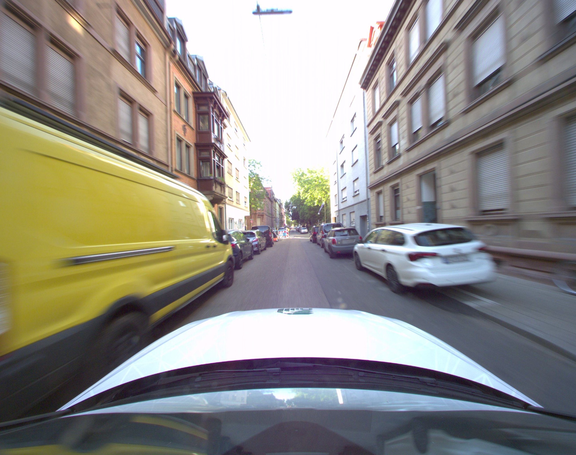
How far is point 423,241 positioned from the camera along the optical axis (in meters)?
4.34

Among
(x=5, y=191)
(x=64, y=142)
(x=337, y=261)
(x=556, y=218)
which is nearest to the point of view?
(x=5, y=191)

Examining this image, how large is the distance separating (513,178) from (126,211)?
8095 millimetres

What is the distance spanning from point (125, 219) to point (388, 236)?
5.26 metres

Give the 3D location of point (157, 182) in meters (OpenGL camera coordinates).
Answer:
(-1.89, 0.61, -3.03)

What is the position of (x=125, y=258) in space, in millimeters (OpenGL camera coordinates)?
(-1758, -335, -2273)

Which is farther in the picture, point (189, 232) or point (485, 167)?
point (485, 167)

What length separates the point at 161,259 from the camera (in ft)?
9.55

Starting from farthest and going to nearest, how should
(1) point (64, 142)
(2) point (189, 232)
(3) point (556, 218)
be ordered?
(3) point (556, 218) → (2) point (189, 232) → (1) point (64, 142)

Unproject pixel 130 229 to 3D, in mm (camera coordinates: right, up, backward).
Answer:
(-1819, -39, -2421)

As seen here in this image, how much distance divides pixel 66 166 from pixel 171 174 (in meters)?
1.86

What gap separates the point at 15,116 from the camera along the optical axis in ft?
4.95

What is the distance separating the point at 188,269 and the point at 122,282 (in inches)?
55.0

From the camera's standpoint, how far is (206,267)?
14.1 feet

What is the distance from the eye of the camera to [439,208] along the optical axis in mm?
8167

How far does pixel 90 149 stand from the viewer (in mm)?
2064

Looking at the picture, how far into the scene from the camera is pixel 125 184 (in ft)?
7.87

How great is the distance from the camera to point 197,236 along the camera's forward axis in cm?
410

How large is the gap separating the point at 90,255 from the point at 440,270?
5.21 metres

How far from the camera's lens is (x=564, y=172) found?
4.56m

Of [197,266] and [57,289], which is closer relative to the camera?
[57,289]

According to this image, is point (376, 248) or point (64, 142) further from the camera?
point (376, 248)

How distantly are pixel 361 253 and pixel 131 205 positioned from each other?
6228mm
